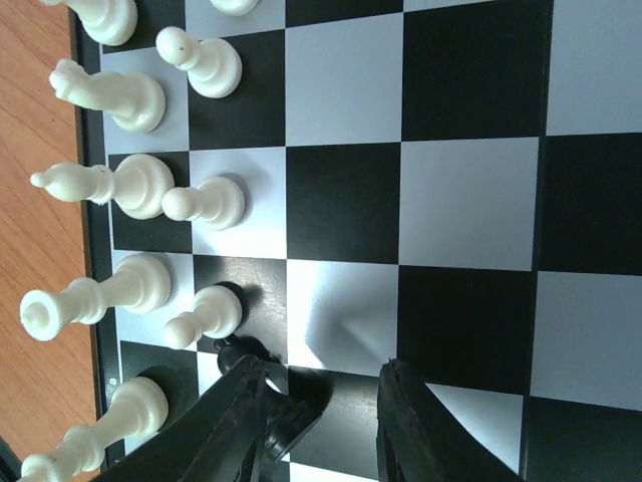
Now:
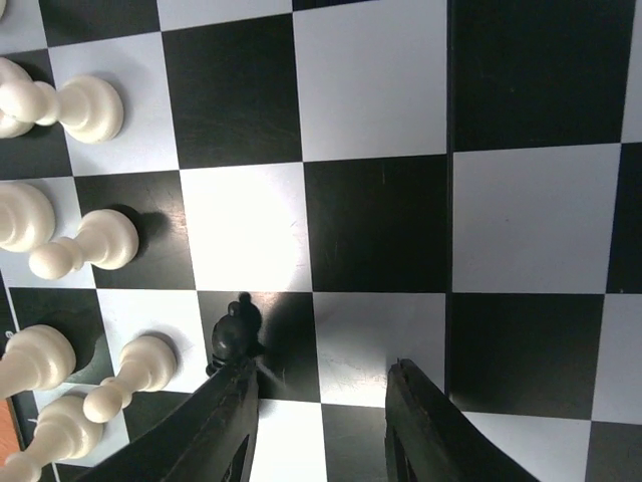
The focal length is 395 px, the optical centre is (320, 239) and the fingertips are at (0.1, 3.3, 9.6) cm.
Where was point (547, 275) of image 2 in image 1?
[627, 393]
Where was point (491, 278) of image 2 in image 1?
[569, 388]
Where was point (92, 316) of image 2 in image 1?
[189, 375]
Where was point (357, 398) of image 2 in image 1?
out of view
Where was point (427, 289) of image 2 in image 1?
[505, 390]
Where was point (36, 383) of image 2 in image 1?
[136, 431]
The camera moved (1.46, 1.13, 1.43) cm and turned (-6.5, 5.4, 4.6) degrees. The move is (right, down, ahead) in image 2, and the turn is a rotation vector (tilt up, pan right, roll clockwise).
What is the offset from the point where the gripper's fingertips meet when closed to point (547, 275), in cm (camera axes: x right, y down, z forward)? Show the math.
Match in image 1: (627, 393)
Lens distortion: small
Without the rotation = (627, 393) rotated by (6.5, -5.4, -4.6) degrees = (571, 314)
Disparity in y = 314 - 275 = 39 px
Pixels from centre = 314 - 239 = 75 px
Depth = (focal length * move down - pixels from centre * move ahead) / disparity = (395 * 1.13 - 75 * 1.43) / 39 = (446.35 - 107.25) / 39 = 339.1 / 39 = 8.7 cm
Right of the camera = (x - centre x) * depth / focal length = (547 - 320) * 8.7 / 395 = 5.0 cm
Down from the camera = (y - centre y) * depth / focal length = (275 - 239) * 8.7 / 395 = 0.8 cm
From the fingertips = (right, down, depth) - fingertips = (5.0, 0.8, 8.7) - (0.1, 3.3, 9.6) = (4.9, -2.5, -0.9) cm
Is that point where the fingertips would close? no
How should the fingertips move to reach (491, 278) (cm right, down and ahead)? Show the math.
Match in image 1: (569, 388)
Lens distortion: small
Without the rotation = (569, 388) rotated by (6.5, -5.4, -4.6) degrees = (521, 315)
Disparity in y = 315 - 278 = 37 px
Pixels from centre = 315 - 239 = 76 px
Depth = (focal length * move down - pixels from centre * move ahead) / disparity = (395 * 1.13 - 76 * 1.43) / 37 = (446.35 - 108.68) / 37 = 337.67 / 37 = 9.1 cm
Right of the camera = (x - centre x) * depth / focal length = (491 - 320) * 9.1 / 395 = 3.9 cm
Down from the camera = (y - centre y) * depth / focal length = (278 - 239) * 9.1 / 395 = 0.9 cm
From the fingertips = (right, down, depth) - fingertips = (3.9, 0.9, 9.1) - (0.1, 3.3, 9.6) = (3.8, -2.4, -0.5) cm
Is that point where the fingertips would close? no
